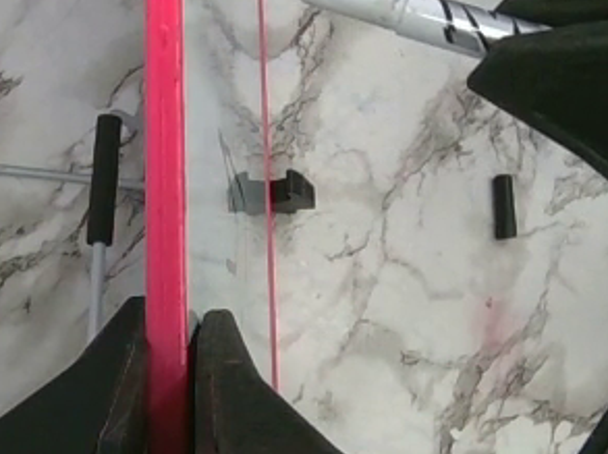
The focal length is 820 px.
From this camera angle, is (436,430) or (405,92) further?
(405,92)

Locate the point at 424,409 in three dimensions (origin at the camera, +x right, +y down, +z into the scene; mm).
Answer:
(67, 103, 471)

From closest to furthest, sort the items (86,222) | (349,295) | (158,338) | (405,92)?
(158,338) < (86,222) < (349,295) < (405,92)

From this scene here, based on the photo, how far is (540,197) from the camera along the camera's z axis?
0.547 meters

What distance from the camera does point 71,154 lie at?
1.309 feet

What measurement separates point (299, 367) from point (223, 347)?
32.4 cm

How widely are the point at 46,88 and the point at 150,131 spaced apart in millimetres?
300

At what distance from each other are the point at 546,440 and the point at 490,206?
0.479ft

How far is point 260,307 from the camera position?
0.427 meters

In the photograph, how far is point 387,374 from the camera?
463mm

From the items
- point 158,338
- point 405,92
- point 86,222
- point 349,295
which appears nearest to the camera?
point 158,338

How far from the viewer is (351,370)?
0.453 m

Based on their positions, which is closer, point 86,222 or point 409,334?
point 86,222

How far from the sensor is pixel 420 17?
17.2 centimetres

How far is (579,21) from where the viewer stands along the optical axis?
17.1 centimetres

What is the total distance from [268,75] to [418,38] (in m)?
0.296

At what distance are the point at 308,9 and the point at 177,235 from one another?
391 millimetres

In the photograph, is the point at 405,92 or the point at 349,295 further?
the point at 405,92

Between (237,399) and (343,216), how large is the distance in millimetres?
374

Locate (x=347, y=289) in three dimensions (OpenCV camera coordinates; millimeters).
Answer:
(23, 35, 462)

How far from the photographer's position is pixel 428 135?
1.683 ft

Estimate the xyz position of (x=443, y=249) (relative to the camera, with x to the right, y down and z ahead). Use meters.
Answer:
(0.082, 0.014, 0.500)

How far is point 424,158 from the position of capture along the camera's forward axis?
20.00 inches
